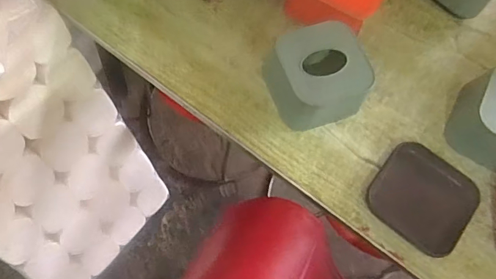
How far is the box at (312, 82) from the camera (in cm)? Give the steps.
Edge pixels: (270, 94), (366, 55)
Physical size ≈ 13.5 cm
Size in the image = √((366 - 270)² + (94 - 55)²) = 104 px
Focal length ≈ 450 px
Distance from the camera = focal length × physical size / size in the image = 450 × 13.5 / 104 = 58.4 cm
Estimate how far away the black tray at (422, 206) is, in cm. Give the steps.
Edge pixels: (378, 169), (465, 231)
Physical size ≈ 13.3 cm
Size in the image = √((465 - 378)² + (231 - 169)²) = 107 px
Distance from the camera = focal length × physical size / size in the image = 450 × 13.3 / 107 = 55.9 cm
